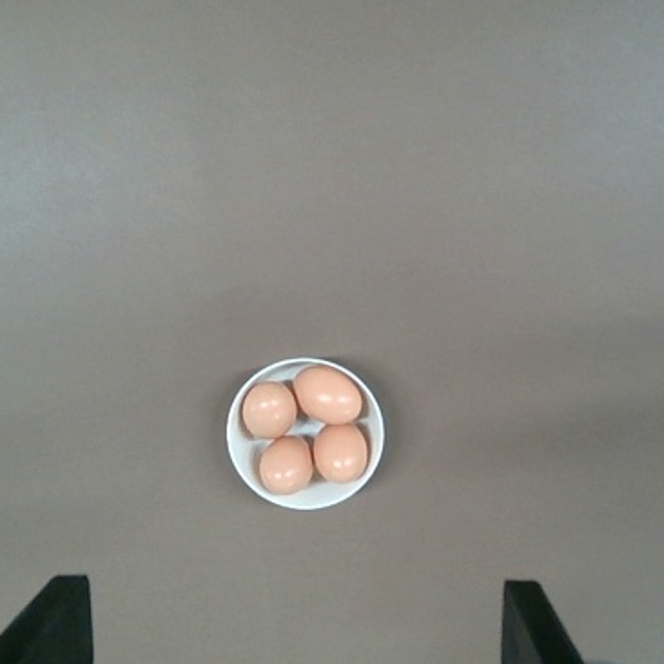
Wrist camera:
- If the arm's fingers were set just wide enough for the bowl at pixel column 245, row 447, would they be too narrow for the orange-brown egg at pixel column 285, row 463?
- No
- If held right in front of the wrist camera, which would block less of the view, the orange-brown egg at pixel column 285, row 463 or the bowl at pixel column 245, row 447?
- The orange-brown egg
